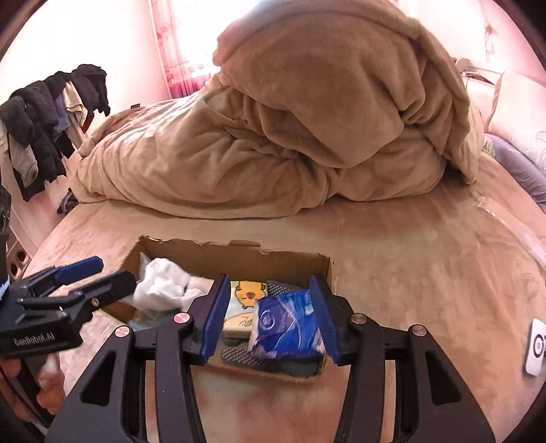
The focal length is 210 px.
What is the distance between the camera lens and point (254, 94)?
0.246m

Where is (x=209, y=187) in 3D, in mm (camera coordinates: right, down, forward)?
(-107, -63, 355)

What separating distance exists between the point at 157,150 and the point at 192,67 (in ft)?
8.565

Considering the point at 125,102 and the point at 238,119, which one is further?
the point at 125,102

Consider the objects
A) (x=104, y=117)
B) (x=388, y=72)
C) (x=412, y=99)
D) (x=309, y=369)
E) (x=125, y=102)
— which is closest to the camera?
(x=309, y=369)

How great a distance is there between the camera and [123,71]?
1.467 m

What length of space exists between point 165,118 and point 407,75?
1.548 feet

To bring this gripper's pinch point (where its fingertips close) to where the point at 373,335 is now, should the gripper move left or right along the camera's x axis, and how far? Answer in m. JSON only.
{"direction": "right", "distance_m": 0.038}

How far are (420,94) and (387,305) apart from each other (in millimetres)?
271

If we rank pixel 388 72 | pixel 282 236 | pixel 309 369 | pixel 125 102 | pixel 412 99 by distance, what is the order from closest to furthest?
pixel 309 369 < pixel 388 72 < pixel 412 99 < pixel 282 236 < pixel 125 102

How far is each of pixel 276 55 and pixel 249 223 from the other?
10.47 inches

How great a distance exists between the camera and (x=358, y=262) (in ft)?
0.874

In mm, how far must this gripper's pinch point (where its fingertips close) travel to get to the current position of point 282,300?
58

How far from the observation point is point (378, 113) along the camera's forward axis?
0.208 meters

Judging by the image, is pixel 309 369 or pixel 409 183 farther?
pixel 409 183

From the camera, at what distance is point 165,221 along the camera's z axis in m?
0.399

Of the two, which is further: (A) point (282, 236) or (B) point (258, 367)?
(A) point (282, 236)

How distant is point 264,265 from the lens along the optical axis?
230 mm

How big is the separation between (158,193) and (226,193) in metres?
0.162

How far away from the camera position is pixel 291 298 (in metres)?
0.174

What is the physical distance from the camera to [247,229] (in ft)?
1.160

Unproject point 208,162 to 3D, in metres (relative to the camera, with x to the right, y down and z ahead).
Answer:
(-0.103, -0.102, 0.332)

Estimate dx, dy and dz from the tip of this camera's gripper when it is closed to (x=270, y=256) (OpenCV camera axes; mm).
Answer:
(0, -2, 90)

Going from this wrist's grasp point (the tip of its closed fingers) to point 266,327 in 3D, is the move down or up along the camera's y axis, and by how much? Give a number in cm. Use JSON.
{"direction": "down", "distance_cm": 5.3}

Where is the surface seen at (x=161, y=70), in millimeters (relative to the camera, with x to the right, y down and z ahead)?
(-1504, -2126, 2049)

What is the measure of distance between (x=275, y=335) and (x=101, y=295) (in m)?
0.134

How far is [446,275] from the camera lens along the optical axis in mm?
217
